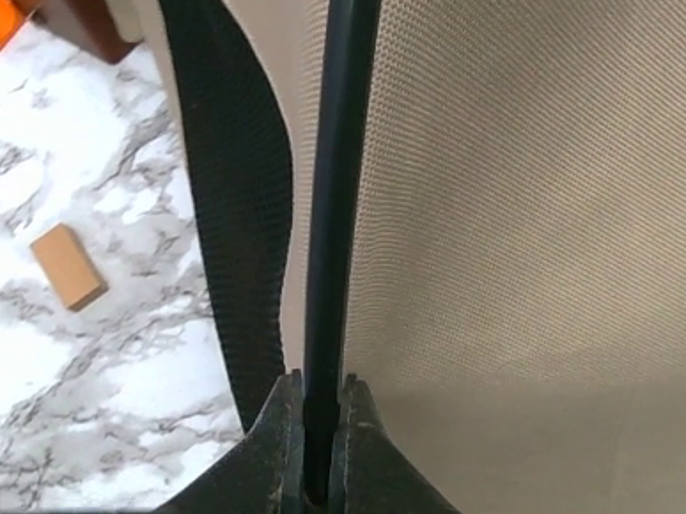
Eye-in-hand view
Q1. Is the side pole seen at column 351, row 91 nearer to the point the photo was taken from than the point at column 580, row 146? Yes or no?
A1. yes

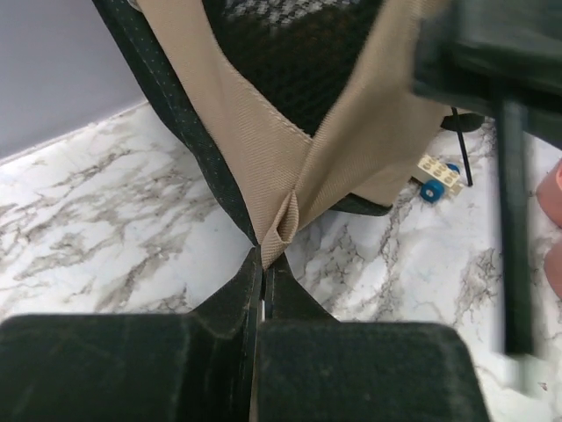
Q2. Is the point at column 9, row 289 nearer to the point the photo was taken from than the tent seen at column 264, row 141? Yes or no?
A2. no

